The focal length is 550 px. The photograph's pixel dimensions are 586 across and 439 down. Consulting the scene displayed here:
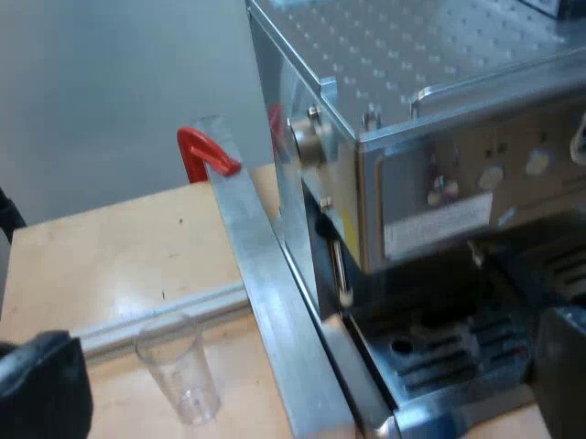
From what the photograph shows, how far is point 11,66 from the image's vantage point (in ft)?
3.25

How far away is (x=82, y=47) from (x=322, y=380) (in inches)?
32.12

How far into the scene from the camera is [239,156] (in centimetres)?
76.3

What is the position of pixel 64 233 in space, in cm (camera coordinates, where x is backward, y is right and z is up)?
(-78.1, -32.9, 0.0)

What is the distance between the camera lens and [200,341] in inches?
18.83

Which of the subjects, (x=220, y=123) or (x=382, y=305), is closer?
(x=382, y=305)

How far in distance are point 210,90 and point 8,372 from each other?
1.08 meters

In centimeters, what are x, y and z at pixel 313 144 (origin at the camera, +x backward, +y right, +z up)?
(-35.0, 0.8, 5.7)

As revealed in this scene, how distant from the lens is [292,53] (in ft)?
1.16

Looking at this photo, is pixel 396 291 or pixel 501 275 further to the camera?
pixel 396 291

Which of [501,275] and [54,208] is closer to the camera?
[501,275]

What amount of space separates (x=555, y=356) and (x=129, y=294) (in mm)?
621

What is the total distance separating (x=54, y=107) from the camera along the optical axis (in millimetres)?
1046

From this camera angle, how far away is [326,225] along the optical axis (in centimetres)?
45.0

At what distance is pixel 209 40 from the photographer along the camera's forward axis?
42.77 inches

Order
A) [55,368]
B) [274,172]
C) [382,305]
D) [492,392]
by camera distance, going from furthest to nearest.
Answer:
[274,172] > [382,305] > [492,392] > [55,368]

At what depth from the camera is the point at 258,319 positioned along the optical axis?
0.55 metres

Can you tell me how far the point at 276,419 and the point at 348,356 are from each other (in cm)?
9.6

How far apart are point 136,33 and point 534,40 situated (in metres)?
0.87

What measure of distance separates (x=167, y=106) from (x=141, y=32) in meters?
0.14

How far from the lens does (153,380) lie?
57.7 cm

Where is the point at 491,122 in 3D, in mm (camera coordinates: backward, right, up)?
(-295, 101, 59)

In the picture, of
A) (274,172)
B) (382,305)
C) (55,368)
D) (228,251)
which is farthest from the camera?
(274,172)
